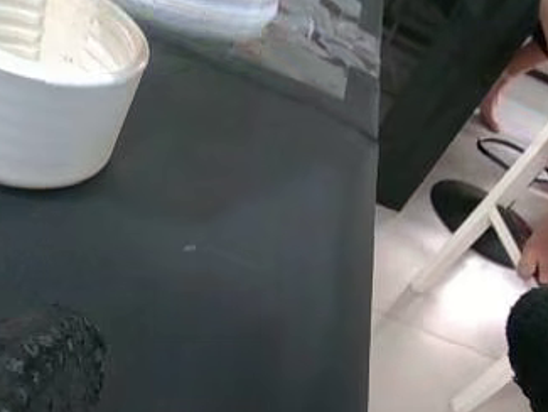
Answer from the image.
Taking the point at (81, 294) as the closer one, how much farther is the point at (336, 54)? 193 mm
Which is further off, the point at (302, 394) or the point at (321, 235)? the point at (321, 235)
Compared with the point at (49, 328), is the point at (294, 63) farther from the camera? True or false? true
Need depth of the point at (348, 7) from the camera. 432 mm
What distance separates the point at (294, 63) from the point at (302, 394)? 200 mm
